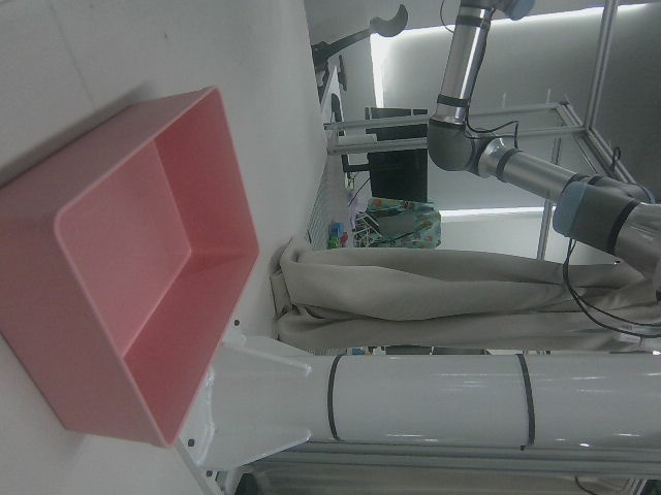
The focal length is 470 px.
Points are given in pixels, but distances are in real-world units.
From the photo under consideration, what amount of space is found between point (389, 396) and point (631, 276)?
67.2 centimetres

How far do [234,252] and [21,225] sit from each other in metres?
0.377

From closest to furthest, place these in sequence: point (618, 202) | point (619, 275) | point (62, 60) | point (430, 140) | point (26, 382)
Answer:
point (26, 382), point (62, 60), point (618, 202), point (619, 275), point (430, 140)

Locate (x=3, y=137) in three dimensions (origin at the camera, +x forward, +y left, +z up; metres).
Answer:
(0.380, 0.264, 0.086)

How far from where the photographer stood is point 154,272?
0.589 m

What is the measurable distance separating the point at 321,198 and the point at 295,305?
66.2 centimetres

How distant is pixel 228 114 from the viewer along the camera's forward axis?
0.847 m

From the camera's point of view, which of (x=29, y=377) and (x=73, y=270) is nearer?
(x=73, y=270)

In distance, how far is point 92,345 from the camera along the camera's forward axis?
35.1 centimetres

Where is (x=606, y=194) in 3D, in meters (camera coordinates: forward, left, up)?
(0.937, -0.538, 0.100)

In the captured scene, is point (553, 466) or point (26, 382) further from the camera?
point (553, 466)

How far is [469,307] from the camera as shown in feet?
3.334

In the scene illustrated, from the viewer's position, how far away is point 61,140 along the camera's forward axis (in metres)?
0.444

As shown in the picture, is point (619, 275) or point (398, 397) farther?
point (619, 275)

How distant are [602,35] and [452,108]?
73.5cm

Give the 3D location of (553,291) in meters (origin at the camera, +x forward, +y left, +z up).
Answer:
(1.030, -0.476, -0.099)

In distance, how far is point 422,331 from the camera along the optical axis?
1030 mm

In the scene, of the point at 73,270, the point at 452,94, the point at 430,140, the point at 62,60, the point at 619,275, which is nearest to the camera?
the point at 73,270

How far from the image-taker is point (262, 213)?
1.009 meters

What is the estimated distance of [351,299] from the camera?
3.299ft

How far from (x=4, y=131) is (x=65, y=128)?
7.2 centimetres

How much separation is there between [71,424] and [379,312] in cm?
68.0

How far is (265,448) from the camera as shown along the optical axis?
25.33 inches
